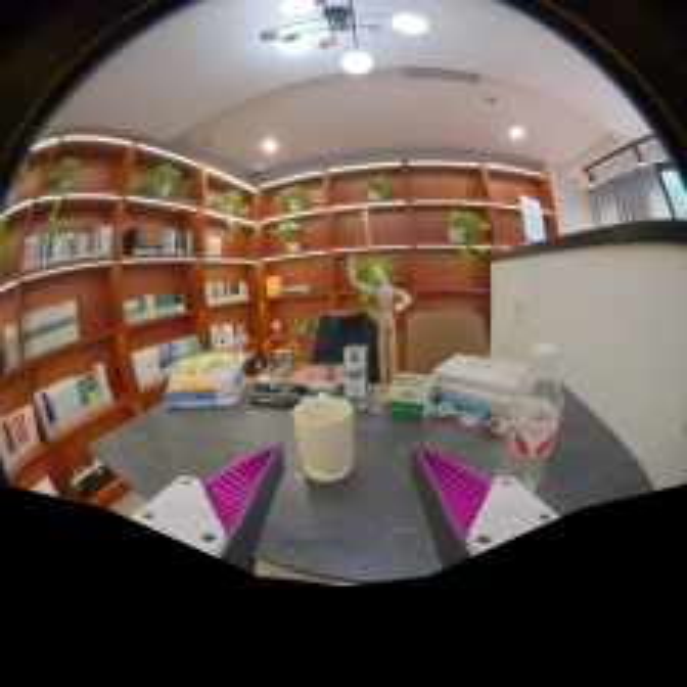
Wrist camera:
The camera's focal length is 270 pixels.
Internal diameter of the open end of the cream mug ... 80 millimeters
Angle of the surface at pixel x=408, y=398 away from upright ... 1°
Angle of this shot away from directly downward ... 77°
